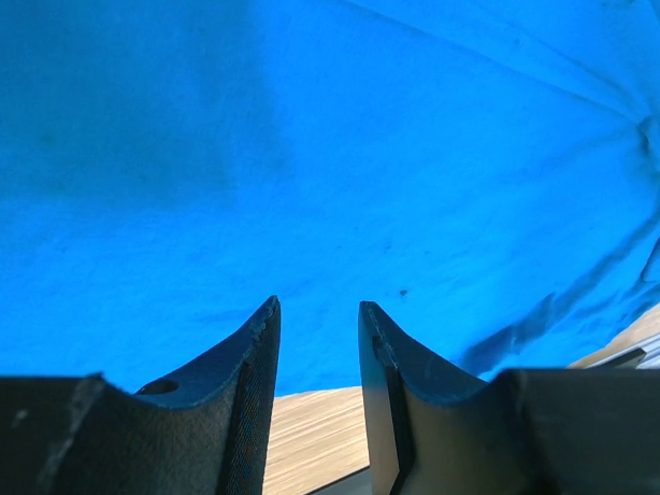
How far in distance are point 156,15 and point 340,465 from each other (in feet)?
1.289

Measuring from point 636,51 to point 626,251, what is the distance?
19.8cm

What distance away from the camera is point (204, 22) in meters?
0.138

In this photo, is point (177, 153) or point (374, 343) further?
point (177, 153)

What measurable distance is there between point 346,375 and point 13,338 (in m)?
0.200

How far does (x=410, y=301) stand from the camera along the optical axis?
10.99 inches

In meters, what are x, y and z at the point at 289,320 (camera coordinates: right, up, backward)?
(-0.023, -0.042, -0.242)

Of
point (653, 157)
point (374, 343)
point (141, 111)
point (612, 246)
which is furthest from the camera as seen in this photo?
point (612, 246)

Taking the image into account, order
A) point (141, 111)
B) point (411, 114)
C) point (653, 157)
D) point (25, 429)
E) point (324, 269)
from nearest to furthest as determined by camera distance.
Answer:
point (25, 429)
point (141, 111)
point (411, 114)
point (324, 269)
point (653, 157)

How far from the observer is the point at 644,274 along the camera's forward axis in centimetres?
40.3

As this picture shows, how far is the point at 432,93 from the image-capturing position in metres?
0.189

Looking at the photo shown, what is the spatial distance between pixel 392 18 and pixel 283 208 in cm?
9.0

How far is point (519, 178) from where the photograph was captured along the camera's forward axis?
9.81 inches

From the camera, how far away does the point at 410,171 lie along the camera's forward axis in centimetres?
21.2

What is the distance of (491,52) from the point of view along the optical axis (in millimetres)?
189

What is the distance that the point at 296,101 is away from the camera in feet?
0.548

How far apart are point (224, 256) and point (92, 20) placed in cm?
10.4

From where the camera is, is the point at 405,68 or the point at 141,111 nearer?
the point at 141,111

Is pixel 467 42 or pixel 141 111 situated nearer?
pixel 141 111

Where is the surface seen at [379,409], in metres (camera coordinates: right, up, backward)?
(0.011, -0.035, -0.090)

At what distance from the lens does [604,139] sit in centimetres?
25.9

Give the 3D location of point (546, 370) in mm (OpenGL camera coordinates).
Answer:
(18, -10, -34)

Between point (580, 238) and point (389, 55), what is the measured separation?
23.4 cm
